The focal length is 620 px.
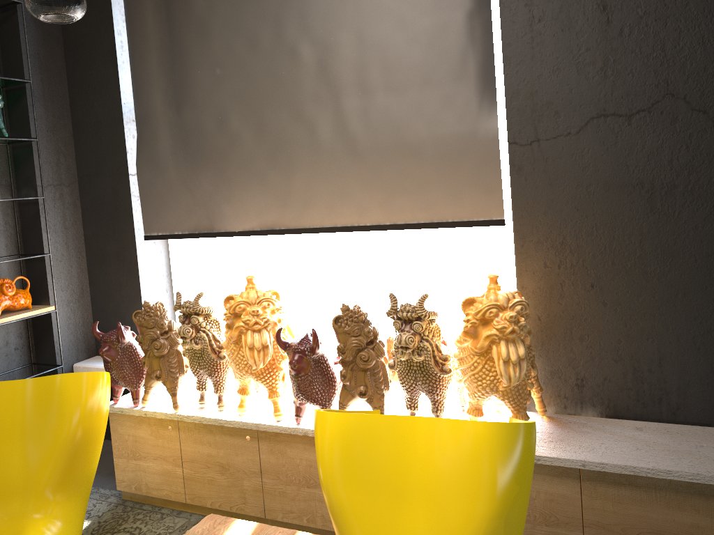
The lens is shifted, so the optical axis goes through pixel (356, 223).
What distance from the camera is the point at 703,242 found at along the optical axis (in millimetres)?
2301

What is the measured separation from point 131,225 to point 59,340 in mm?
792

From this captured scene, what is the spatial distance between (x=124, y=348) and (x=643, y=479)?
2.32m

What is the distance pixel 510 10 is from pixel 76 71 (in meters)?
2.73

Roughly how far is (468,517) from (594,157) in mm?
1464

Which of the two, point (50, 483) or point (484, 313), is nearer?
point (484, 313)

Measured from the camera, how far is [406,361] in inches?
96.1

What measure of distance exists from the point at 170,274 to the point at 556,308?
2528 millimetres

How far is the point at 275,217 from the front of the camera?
3345 millimetres

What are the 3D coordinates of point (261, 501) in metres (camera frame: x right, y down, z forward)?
(-0.43, 1.26, 2.78)

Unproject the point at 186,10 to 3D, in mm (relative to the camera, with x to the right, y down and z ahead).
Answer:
(-948, -1184, 3428)

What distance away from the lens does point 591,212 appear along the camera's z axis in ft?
8.06

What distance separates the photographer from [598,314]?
2480mm

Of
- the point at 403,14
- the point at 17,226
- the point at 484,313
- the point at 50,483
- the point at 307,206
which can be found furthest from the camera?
the point at 17,226

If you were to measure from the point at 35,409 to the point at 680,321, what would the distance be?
2.52m

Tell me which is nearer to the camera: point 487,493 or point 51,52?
point 487,493

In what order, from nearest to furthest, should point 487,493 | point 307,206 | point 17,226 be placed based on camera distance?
point 487,493
point 307,206
point 17,226

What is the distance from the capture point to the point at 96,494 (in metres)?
3.28

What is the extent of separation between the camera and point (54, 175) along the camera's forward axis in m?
3.78

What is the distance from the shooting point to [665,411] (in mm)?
2409

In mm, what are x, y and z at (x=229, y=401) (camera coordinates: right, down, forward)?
(-623, 876, 3019)

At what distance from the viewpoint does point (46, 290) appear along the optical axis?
12.2 ft

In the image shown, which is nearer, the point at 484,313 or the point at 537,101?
the point at 484,313
